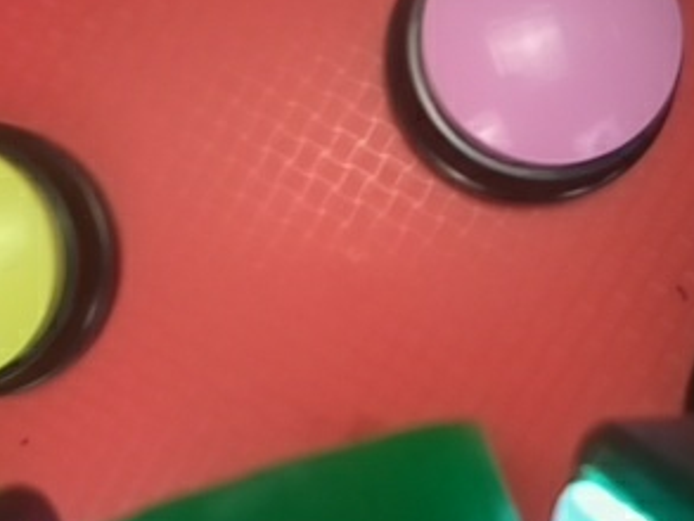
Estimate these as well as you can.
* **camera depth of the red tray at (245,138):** 9.9 inches
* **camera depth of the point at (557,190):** 9.4 inches
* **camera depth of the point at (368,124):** 9.9 inches
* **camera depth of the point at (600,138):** 8.5 inches
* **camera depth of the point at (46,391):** 10.0 inches
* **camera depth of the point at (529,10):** 8.4 inches
